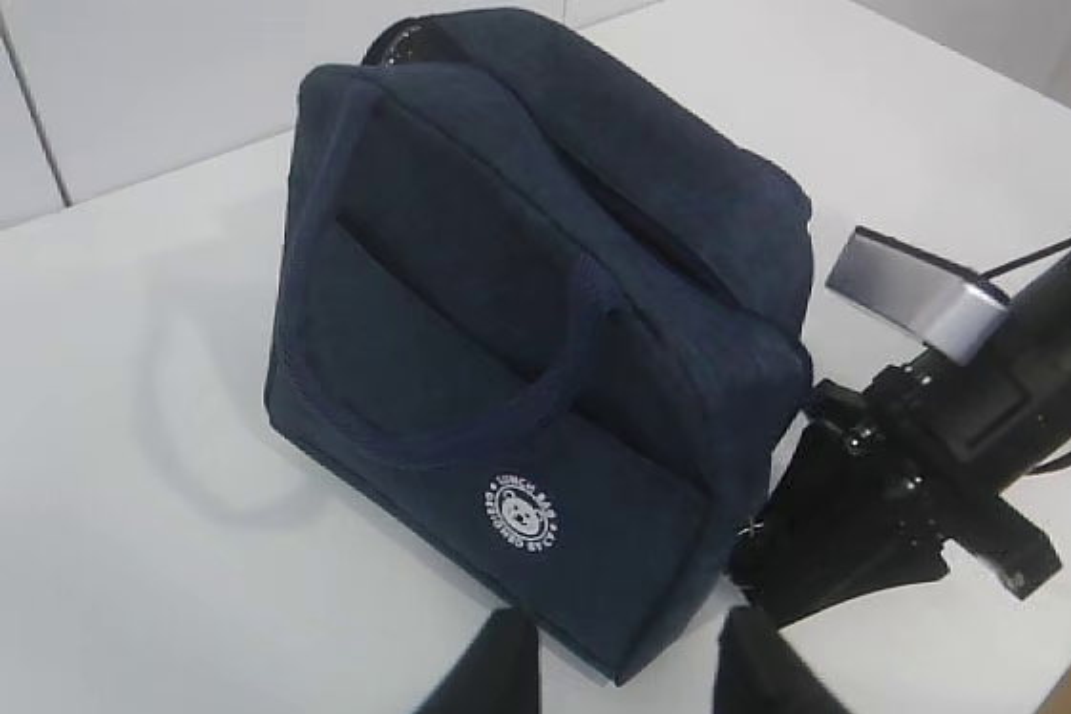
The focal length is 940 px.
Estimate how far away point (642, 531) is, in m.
0.34
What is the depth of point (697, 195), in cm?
35.1
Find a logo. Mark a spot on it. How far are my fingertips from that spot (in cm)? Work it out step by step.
Where the fingertips would meet: at (628, 674), depth ≈ 12.0 cm
Logo: at (524, 516), depth ≈ 37.7 cm
Forward = object depth - fingertip depth = 37.7 - 12.0 = 25.7 cm
Right of the fingertips ≈ -3.7 cm
Down from the fingertips ≈ 0.4 cm
Straight-line distance = √(forward² + right² + down²) = √(25.7² + (-3.7)² + 0.4²) = 26.0 cm
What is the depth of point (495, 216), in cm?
31.7
